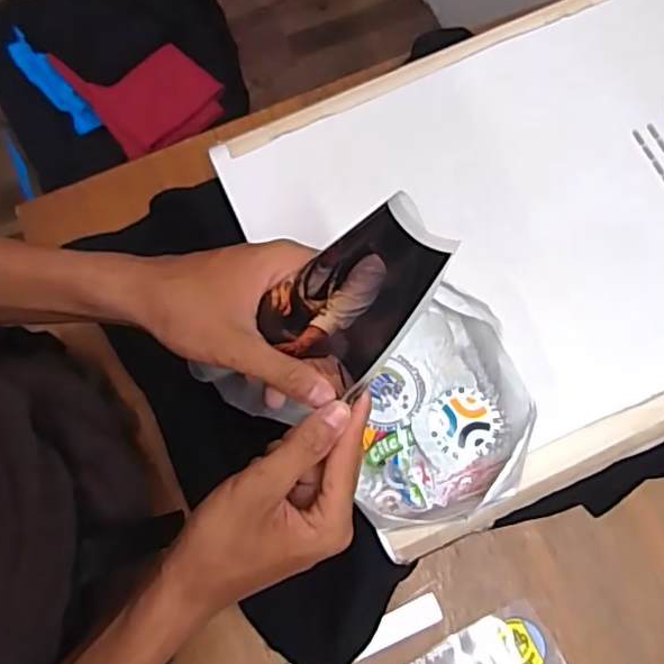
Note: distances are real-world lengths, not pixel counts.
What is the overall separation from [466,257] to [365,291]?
0.821ft

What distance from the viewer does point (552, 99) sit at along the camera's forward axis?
61.5 centimetres

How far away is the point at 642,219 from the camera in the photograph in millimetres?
581

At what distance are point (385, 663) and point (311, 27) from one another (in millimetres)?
1629

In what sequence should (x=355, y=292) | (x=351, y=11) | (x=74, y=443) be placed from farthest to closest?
(x=351, y=11) → (x=74, y=443) → (x=355, y=292)

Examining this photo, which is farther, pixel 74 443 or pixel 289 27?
pixel 289 27

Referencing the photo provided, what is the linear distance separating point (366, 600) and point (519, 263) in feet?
1.130

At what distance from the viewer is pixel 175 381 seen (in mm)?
757

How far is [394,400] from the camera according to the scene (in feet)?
1.717

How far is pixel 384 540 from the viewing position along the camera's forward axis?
522 millimetres

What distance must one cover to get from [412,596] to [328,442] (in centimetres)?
36.8

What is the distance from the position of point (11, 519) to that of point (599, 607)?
0.547 meters

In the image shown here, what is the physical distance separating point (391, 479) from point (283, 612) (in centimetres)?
22.5

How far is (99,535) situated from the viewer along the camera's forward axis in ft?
1.466

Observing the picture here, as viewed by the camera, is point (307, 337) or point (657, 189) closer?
point (307, 337)

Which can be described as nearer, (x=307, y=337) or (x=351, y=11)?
(x=307, y=337)

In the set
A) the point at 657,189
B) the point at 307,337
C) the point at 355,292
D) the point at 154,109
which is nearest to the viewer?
the point at 355,292

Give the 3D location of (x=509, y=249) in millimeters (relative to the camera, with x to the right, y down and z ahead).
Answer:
(156, -72, 577)

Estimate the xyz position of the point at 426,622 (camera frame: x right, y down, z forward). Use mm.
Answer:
(93, 282, 655)

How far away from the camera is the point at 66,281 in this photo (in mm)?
373

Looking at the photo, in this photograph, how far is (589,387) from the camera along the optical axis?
542mm

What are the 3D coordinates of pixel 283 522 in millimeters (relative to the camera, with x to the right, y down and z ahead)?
(-25, 100, 356)

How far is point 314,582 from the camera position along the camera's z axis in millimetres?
660
